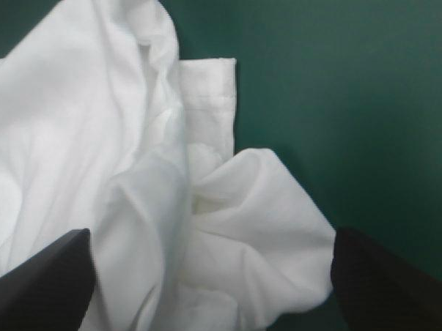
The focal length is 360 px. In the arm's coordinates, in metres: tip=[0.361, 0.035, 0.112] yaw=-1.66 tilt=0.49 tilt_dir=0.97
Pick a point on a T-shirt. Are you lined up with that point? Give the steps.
T-shirt: at (60, 131)
Where the gripper would land: (237, 231)
Gap right in the picture ≈ -0.090 m
Gap up in the picture ≈ 0.037 m
Picture right, in the arm's axes = (cos(yaw), sin(yaw)) = (cos(-1.66), sin(-1.66)) = (-0.089, -0.996)
Picture up, in the arm's axes = (-sin(yaw), cos(yaw)) = (0.996, -0.089)
Move = gap right × picture right + gap up × picture up = -0.090 × (-0.089, -0.996) + 0.037 × (0.996, -0.089) = (0.045, 0.086) m
Target = tip + move = (0.361, 0.035) + (0.045, 0.086) = (0.406, 0.121) m
Length of the move = √(0.045² + 0.086²) = 0.097 m
Lined up (within 0.02 m)? 0.097 ≥ 0.02, so no
